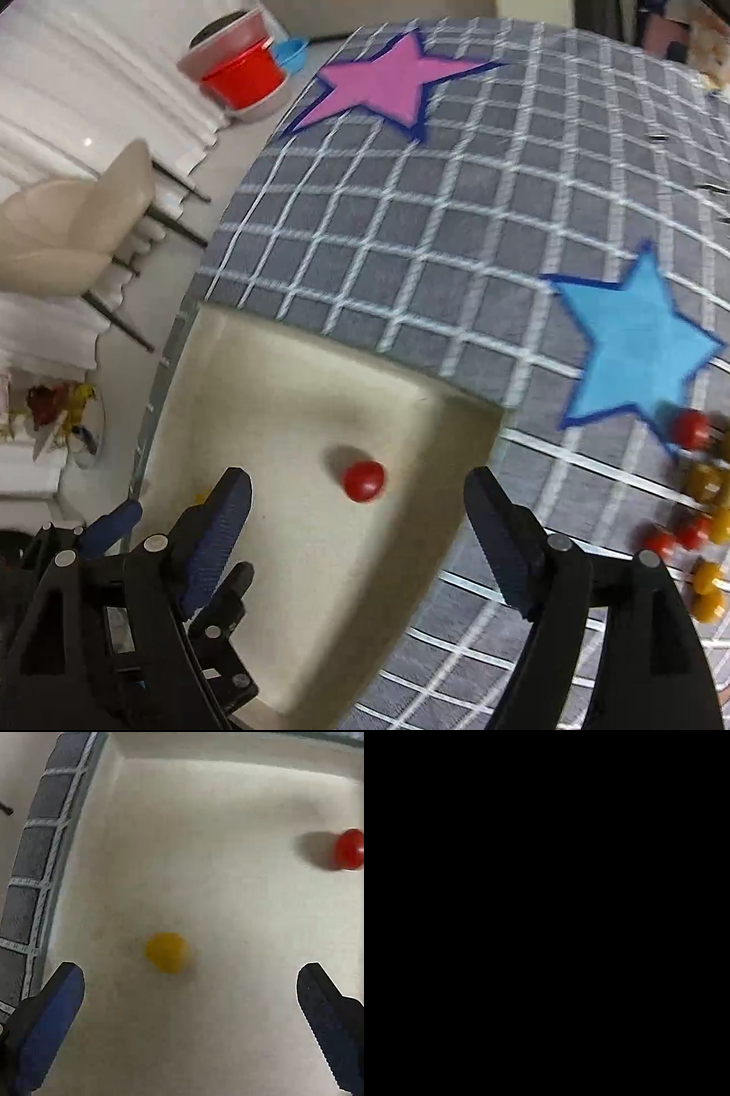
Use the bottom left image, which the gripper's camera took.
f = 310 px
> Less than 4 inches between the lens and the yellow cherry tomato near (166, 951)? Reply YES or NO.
NO
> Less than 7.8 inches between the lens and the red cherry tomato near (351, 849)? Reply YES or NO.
YES
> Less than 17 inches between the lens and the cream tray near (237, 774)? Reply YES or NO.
YES
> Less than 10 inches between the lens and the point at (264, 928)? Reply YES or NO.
YES
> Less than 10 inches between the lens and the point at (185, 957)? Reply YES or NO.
YES
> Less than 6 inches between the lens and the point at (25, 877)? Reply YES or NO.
NO
